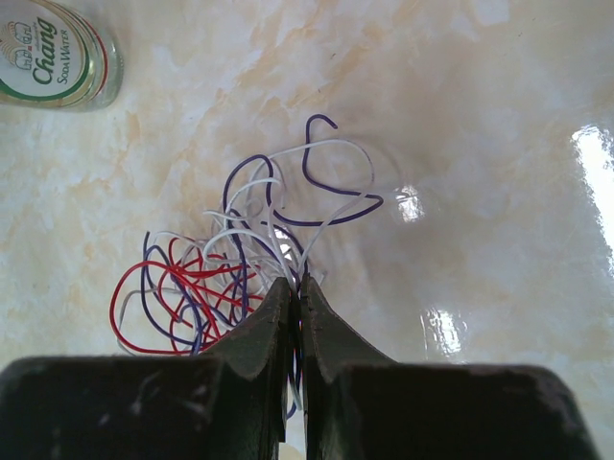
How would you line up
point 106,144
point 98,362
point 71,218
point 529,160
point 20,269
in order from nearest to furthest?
1. point 98,362
2. point 529,160
3. point 106,144
4. point 71,218
5. point 20,269

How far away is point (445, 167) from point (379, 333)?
9.0cm

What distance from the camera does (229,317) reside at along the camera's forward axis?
240 mm

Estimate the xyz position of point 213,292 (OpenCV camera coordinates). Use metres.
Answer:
(-0.059, 0.038, 0.239)

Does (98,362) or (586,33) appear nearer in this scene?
(98,362)

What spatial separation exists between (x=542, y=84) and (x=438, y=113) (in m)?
0.040

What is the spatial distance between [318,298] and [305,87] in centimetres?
12.1

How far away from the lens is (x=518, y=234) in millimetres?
159

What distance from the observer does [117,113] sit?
10.21 inches

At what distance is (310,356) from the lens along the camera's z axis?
0.251ft

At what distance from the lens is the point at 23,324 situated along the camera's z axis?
14.32 inches

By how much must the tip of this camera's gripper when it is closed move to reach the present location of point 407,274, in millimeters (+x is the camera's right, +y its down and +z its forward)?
(53, 0, 35)

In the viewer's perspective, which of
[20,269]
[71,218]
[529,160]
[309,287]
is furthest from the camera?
[20,269]

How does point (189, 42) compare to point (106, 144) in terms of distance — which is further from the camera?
point (106, 144)

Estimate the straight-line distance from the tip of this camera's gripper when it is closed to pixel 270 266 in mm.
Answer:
76

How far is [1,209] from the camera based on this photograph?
1.146 feet

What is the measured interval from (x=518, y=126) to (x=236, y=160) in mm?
145

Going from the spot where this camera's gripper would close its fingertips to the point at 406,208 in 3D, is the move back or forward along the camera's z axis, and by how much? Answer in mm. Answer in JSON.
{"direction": "forward", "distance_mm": 31}

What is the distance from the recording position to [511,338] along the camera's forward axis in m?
0.167

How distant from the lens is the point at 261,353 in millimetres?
78

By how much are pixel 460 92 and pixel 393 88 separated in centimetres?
2.9

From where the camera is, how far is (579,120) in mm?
144

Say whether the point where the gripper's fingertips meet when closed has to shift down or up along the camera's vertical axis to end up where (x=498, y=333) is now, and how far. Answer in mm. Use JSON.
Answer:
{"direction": "down", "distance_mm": 26}

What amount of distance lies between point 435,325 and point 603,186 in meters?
0.090

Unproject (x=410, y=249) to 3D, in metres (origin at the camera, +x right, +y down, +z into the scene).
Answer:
(0.050, 0.008, 0.182)

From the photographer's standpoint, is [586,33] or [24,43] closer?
[586,33]

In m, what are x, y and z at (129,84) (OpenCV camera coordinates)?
(-0.119, -0.100, 0.250)
